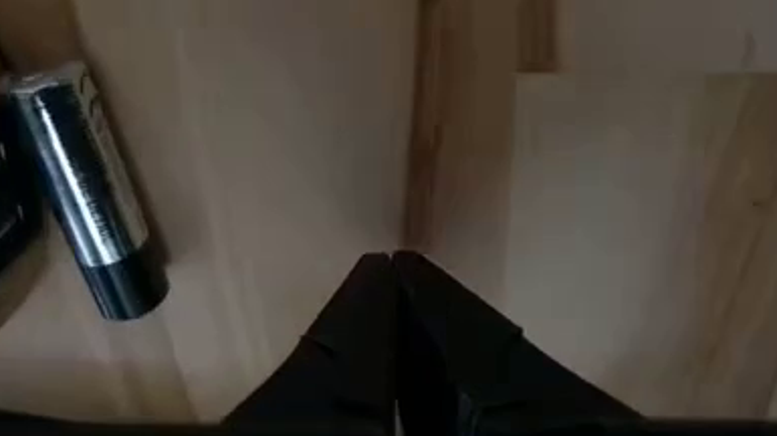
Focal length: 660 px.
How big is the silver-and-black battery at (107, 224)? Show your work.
Actual size ≈ 4.6 cm
Edge pixels: (41, 72), (146, 312)
Apparent size = √((146 - 41)² + (312 - 72)²) = 262 px
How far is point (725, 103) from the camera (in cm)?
8.5
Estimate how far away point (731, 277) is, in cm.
10.0
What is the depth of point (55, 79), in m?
0.101
